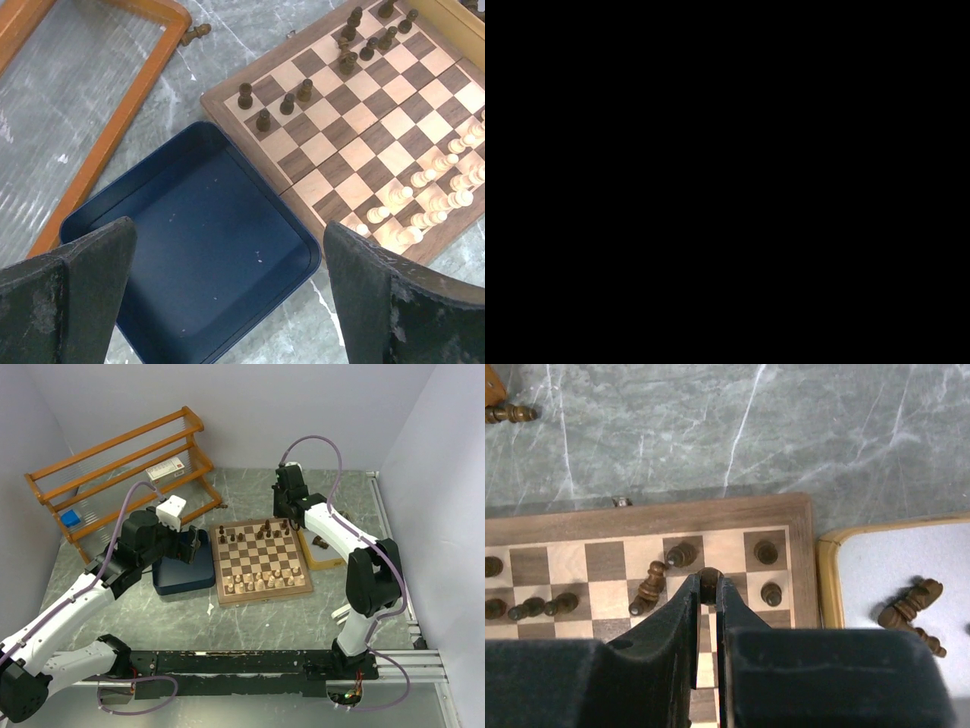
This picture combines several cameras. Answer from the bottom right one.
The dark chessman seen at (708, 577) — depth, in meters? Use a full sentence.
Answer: The distance between the lens and the dark chessman seen at (708, 577) is 0.147 m.
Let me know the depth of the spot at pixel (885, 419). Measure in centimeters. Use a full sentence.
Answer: In camera coordinates, the spot at pixel (885, 419) has a depth of 26.3 cm.
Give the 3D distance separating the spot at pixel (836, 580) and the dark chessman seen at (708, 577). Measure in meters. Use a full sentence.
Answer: A string stretched from the spot at pixel (836, 580) to the dark chessman seen at (708, 577) would measure 0.108 m.
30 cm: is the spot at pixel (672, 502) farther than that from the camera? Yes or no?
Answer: no
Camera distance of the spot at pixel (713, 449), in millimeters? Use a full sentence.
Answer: The range from the camera to the spot at pixel (713, 449) is 270 mm.
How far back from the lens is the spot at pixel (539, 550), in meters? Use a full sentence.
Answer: Along the camera's viewing axis, the spot at pixel (539, 550) is 0.254 m out.
